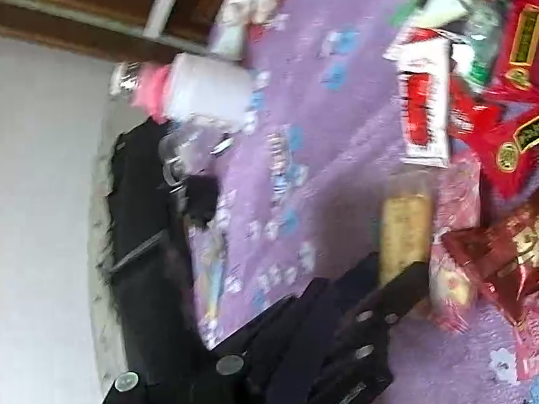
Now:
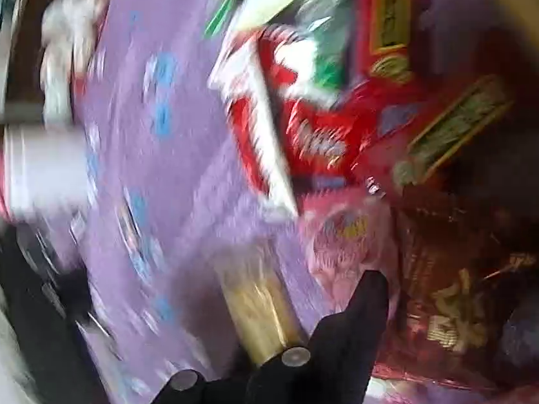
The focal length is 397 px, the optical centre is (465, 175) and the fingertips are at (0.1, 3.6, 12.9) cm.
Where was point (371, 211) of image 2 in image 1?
[478, 170]
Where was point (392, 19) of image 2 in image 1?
[526, 45]
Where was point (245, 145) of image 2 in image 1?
[417, 109]
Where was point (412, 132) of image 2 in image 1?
[520, 122]
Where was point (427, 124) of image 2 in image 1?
[531, 118]
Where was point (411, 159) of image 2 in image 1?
[515, 139]
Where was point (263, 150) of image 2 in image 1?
[434, 115]
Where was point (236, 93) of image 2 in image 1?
[413, 72]
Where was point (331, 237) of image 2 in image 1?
[455, 182]
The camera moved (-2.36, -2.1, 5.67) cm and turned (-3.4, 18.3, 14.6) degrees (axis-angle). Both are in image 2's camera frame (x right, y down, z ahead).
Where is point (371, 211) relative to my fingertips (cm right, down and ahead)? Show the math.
In image 1: (478, 170)
Lens distortion: small
Corrected for the turn = (478, 170) rotated by (3.4, -18.3, -14.6) degrees = (344, 159)
Parallax in y = 159 - 211 = -52 px
Pixels from centre = 159 - 175 = -16 px
Depth = (focal length * move down - pixels from centre * move ahead) / parallax = (397 * (-2.1) - (-16) * 5.67) / (-52) = (-833.7 - (-90.72)) / (-52) = -742.98 / (-52) = 14.3 cm
Right of the camera = (x - centre x) * depth / focal length = (371 - 465) * 14.3 / 397 = -3.4 cm
Down from the camera = (y - centre y) * depth / focal length = (211 - 175) * 14.3 / 397 = 1.3 cm
Offset = (right, down, depth) - fingertips = (-3.4, 1.3, 14.3) - (0.1, 3.6, 12.9) = (-3.5, -2.3, 1.4) cm
Between the fingers? no
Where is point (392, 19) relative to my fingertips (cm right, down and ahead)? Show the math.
In image 1: (526, 45)
Lens distortion: too large to triangulate
Depth ≈ 12.5 cm
Right of the camera ≈ -2.5 cm
Down from the camera ≈ -5.3 cm
Offset = (right, down, depth) - fingertips = (-2.5, -5.3, 12.5) - (0.1, 3.6, 12.9) = (-2.6, -8.9, -0.4) cm
Between the fingers? no
